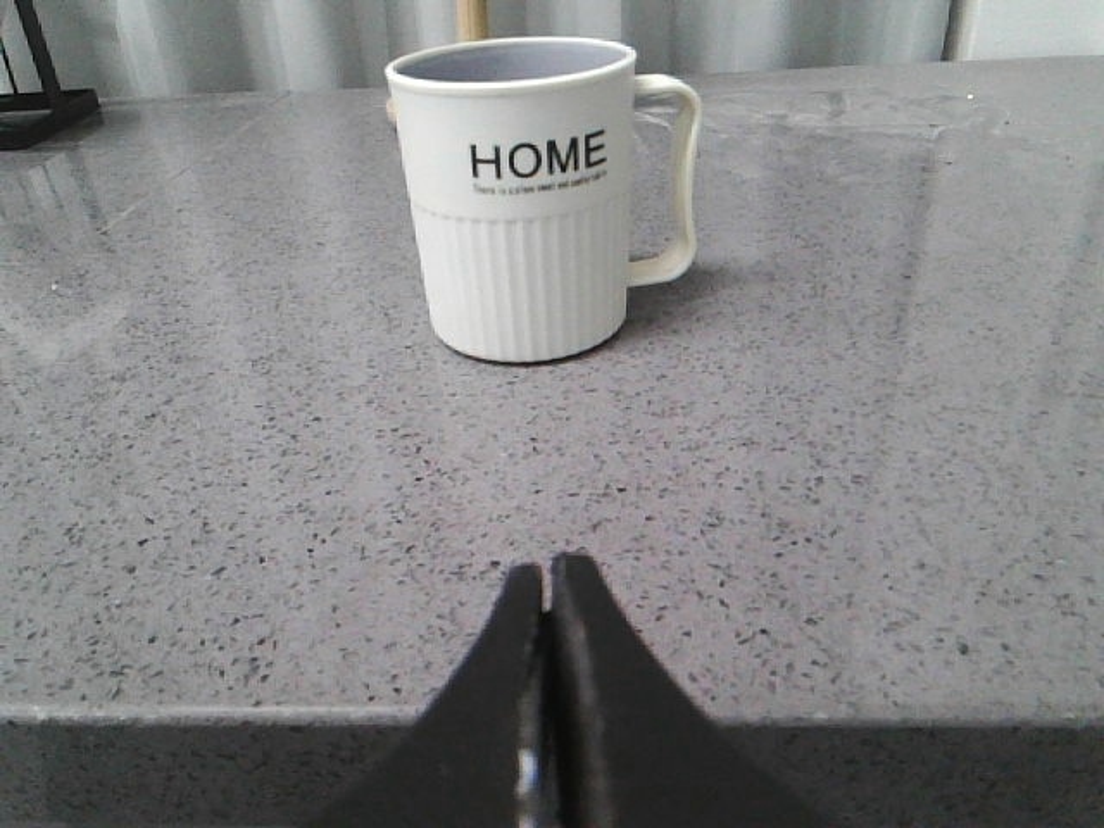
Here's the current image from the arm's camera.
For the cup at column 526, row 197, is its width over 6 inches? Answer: No
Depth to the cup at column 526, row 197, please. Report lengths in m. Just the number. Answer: 0.267
